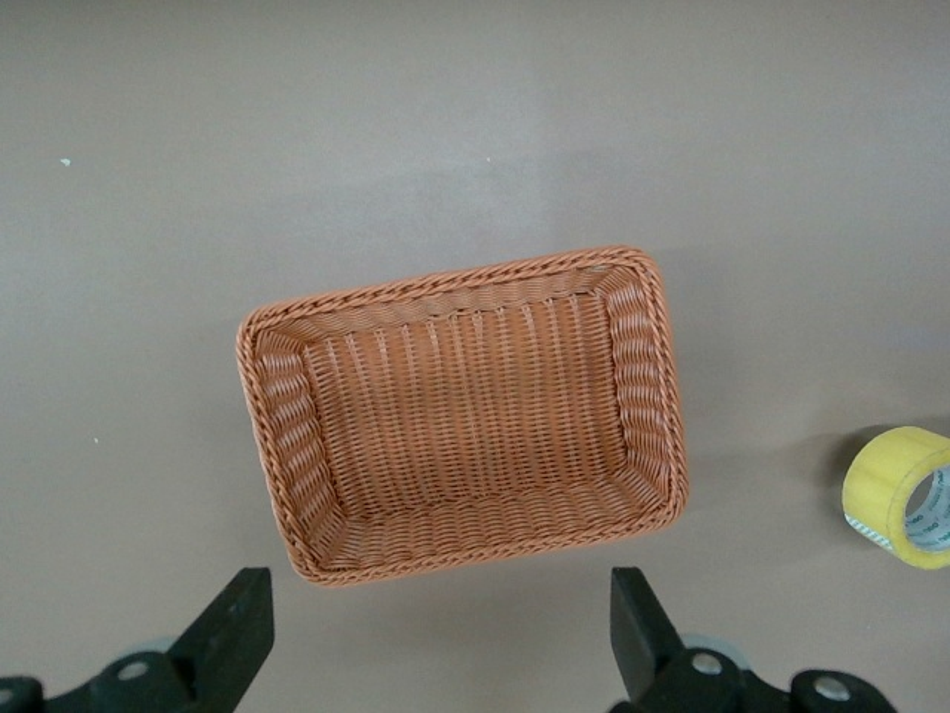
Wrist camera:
the tape L-R distance from jaws: right: 0.343 m
depth to the tape: 0.450 m
